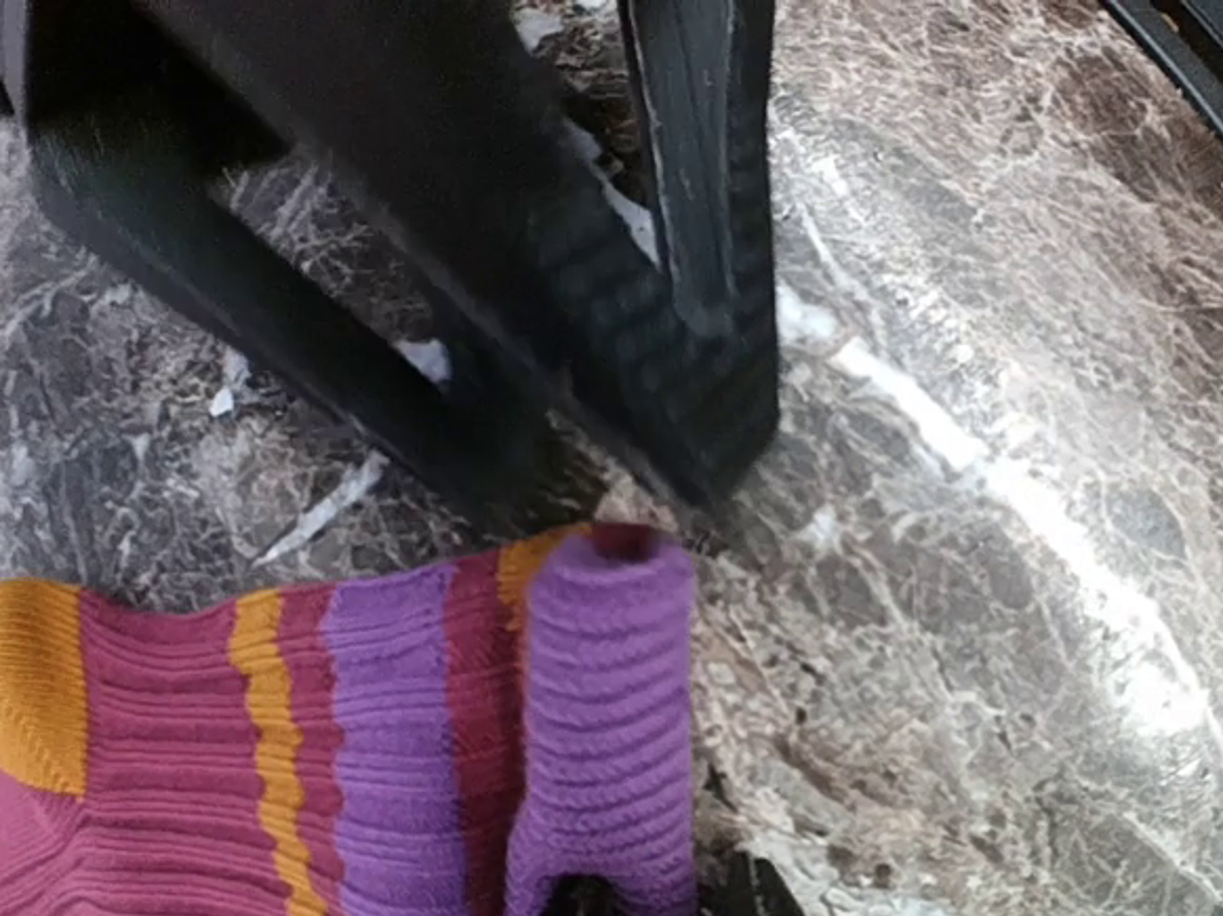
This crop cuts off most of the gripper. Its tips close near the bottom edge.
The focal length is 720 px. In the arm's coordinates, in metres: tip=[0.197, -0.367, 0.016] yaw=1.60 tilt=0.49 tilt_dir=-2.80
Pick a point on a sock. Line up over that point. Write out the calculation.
Sock: at (297, 769)
Where the gripper would land: (673, 891)
Gap right in the image ≈ -0.059 m
Gap up in the image ≈ 0.014 m
Image right, in the arm's axes = (cos(yaw), sin(yaw)) = (cos(1.60), sin(1.60)) = (-0.029, 1.000)
Image up, in the arm's axes = (-sin(yaw), cos(yaw)) = (-1.000, -0.029)
Move = gap right × image right + gap up × image up = -0.059 × (-0.029, 1.000) + 0.014 × (-1.000, -0.029) = (-0.012, -0.059) m
Goal = tip + move = (0.197, -0.367) + (-0.012, -0.059) = (0.185, -0.426) m
Length of the move = √((-0.012)² + (-0.059)²) = 0.060 m
Lined up before moving (within 0.02 m)? 0.060 ≥ 0.02, so no
